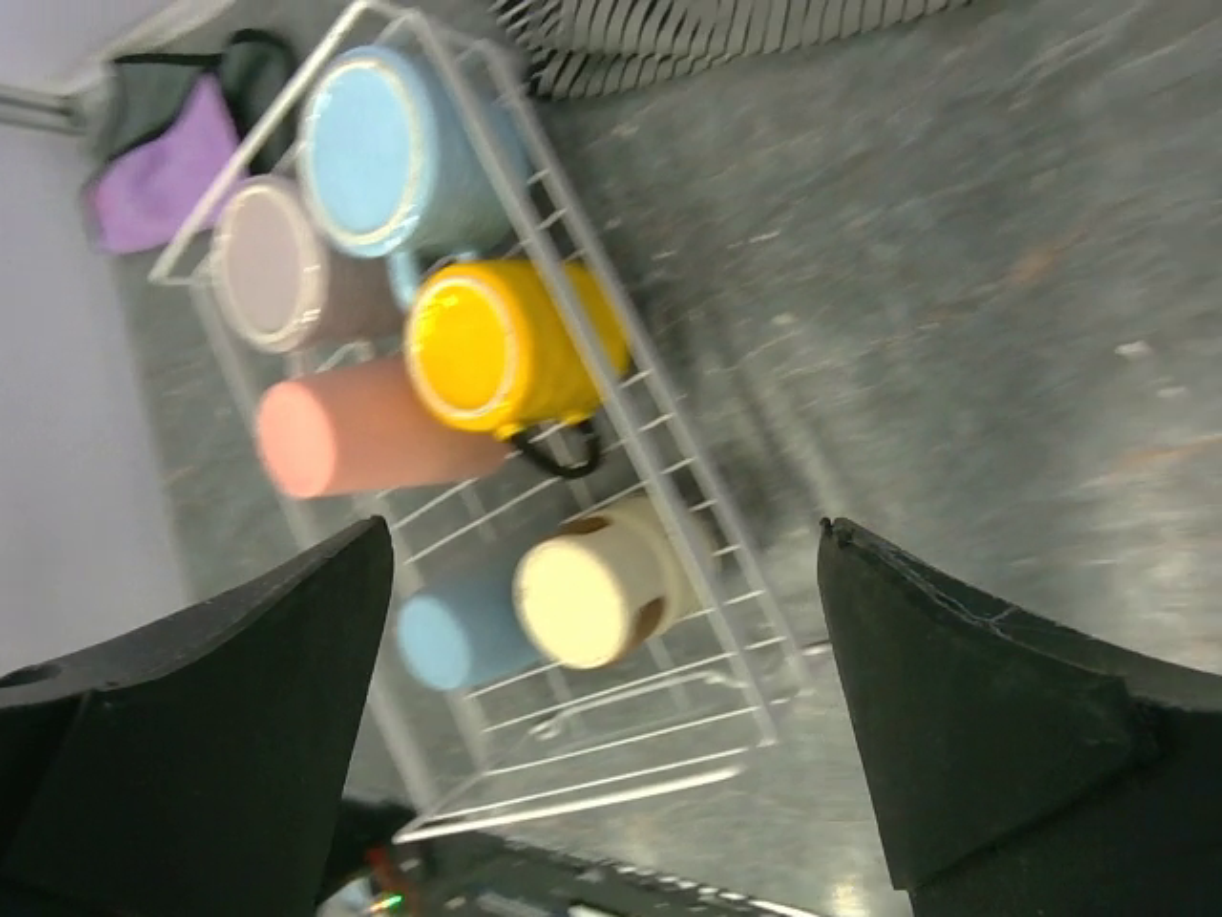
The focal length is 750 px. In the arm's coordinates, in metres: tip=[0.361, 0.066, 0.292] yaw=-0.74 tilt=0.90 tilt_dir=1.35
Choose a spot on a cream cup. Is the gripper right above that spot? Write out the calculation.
Cream cup: at (583, 589)
Where the gripper would land: (890, 427)
Offset right in the image ≈ -0.107 m
Offset up in the image ≈ -0.071 m
Image right, in the arm's axes = (cos(yaw), sin(yaw)) = (cos(-0.74), sin(-0.74)) = (0.738, -0.674)
Image up, in the arm's axes = (-sin(yaw), cos(yaw)) = (0.674, 0.738)
Move = offset right · image right + offset up · image up = -0.107 · (0.738, -0.674) + (-0.071) · (0.674, 0.738) = (-0.127, 0.020) m
Target = tip + move = (0.361, 0.066) + (-0.127, 0.020) = (0.234, 0.086) m
Length of the move = √((-0.127)² + 0.020²) = 0.129 m
Lined up (within 0.02 m)? 0.129 ≥ 0.02, so no
